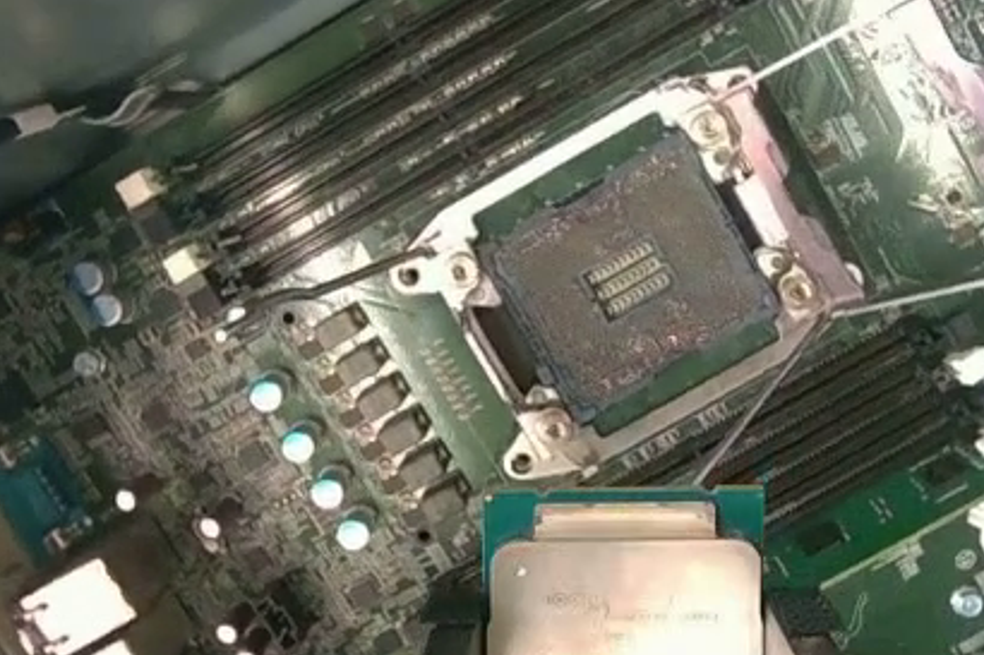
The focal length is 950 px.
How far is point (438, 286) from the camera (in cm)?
23.9
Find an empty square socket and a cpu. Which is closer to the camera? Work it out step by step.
Empty square socket: at (625, 286), depth: about 24.0 cm
Cpu: at (625, 653), depth: about 14.3 cm
Compare the depths: 14.3 < 24.0
Closer: cpu
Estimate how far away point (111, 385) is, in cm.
24.3
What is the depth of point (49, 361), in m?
0.242
